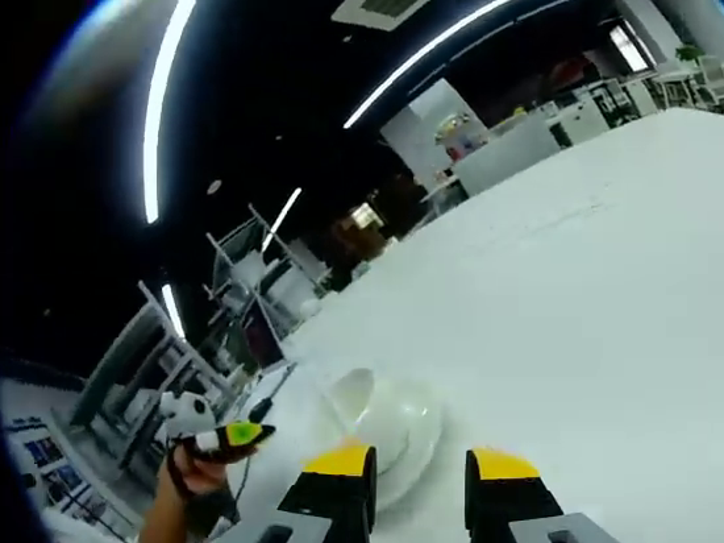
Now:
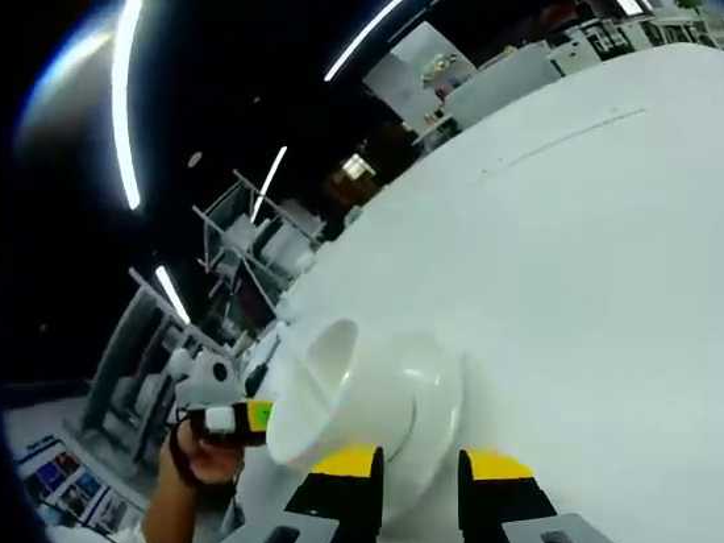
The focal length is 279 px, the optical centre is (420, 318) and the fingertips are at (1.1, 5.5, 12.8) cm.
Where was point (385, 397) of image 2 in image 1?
[382, 426]
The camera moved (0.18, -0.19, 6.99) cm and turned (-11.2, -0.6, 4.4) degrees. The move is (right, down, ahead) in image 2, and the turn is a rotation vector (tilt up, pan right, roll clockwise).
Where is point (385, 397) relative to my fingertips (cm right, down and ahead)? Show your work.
In image 1: (382, 426)
Lens distortion: too large to triangulate
Estimated depth ≈ 13.8 cm
Right of the camera = (x - centre x) · depth / focal length = (385 - 420) · 13.8 / 279 = -1.7 cm
Down from the camera = (y - centre y) · depth / focal length = (397 - 318) · 13.8 / 279 = 3.9 cm
From the fingertips = (right, down, depth) - fingertips = (-1.7, 3.9, 13.8) - (1.1, 5.5, 12.8) = (-2.8, -1.6, 1.0) cm
Between the fingers? maybe
